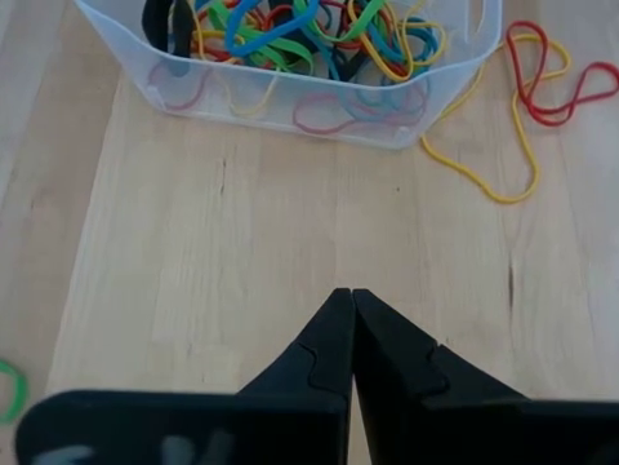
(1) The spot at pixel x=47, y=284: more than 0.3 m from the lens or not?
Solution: no
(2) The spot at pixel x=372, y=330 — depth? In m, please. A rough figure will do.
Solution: That's 0.08 m.
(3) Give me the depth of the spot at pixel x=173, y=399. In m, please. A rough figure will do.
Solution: Looks like 0.04 m.
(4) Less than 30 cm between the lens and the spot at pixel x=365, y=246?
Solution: yes
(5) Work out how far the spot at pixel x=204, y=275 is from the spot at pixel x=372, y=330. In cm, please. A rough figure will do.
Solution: It's about 16 cm.
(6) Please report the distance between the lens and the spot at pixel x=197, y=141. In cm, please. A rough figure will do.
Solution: About 25 cm.
